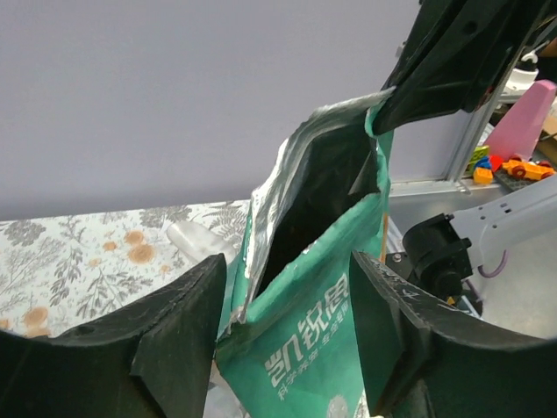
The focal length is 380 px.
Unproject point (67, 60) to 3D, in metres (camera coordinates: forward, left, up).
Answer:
(0.537, 0.294, 0.207)

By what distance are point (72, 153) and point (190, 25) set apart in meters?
0.28

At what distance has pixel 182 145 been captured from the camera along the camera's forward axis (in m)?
0.66

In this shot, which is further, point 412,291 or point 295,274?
point 295,274

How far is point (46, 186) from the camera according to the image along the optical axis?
0.65 m

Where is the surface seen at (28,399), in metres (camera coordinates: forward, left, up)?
(0.046, 0.030, -0.023)

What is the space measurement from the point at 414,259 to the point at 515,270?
284 millimetres

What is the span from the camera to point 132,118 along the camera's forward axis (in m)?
0.61

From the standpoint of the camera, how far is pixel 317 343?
0.17 meters

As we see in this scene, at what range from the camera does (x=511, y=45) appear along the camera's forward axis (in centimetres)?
23.1

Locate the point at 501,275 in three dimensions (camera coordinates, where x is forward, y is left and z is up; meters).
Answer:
(0.626, -0.384, -0.114)

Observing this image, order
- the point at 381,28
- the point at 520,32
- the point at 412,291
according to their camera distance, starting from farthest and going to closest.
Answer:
the point at 381,28 > the point at 520,32 > the point at 412,291

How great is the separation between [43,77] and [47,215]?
25.1cm

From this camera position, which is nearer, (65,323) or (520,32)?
(520,32)

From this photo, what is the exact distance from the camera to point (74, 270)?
576 millimetres

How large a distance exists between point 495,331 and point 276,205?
93 mm

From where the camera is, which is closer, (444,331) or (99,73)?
(444,331)

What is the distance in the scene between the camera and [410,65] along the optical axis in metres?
0.23

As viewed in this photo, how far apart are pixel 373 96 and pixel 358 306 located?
0.456 feet

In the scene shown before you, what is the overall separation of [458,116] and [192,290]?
0.79 m

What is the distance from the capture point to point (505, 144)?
34.05 inches

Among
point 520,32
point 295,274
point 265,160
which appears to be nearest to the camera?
point 295,274

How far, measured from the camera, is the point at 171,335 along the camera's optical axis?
8.4 centimetres
